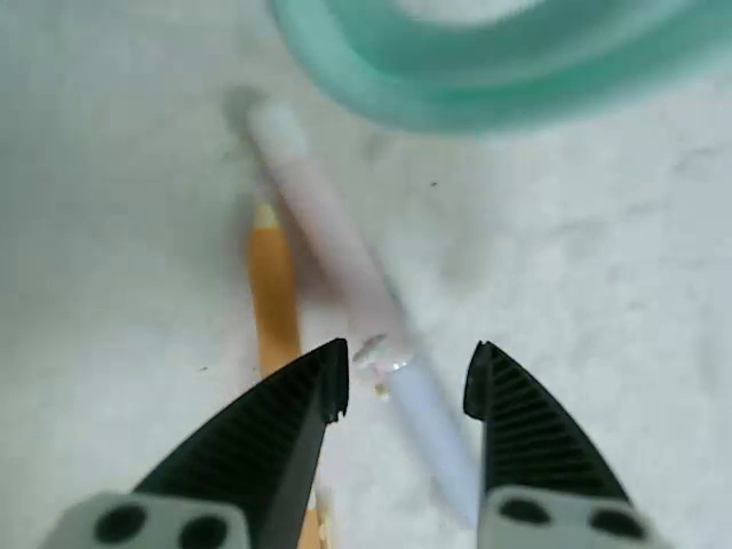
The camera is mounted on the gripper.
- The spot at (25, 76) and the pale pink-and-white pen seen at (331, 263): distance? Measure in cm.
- ~7.9 cm.
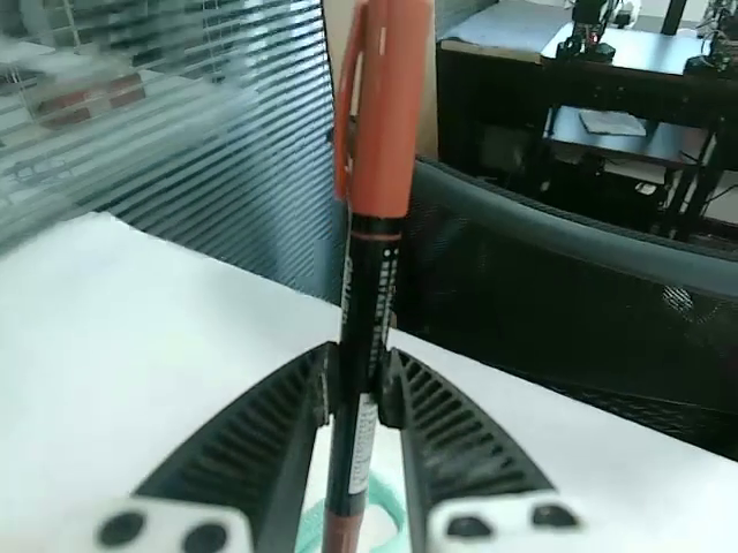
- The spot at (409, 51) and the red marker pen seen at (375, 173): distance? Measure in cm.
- ~2.4 cm.
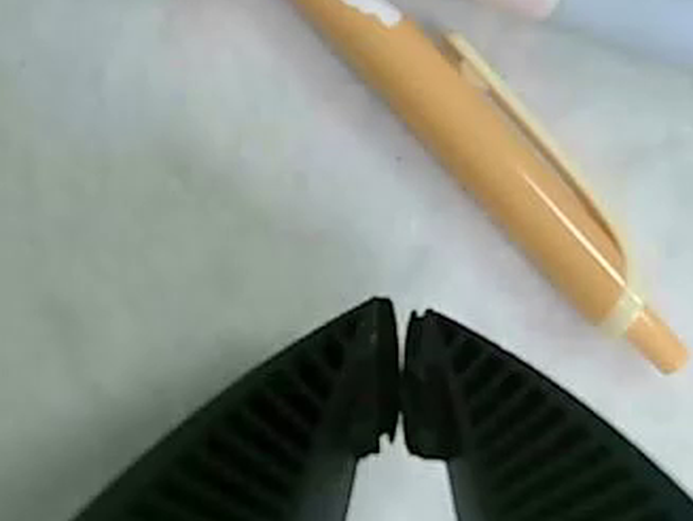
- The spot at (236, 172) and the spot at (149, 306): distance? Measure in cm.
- ~2.1 cm.
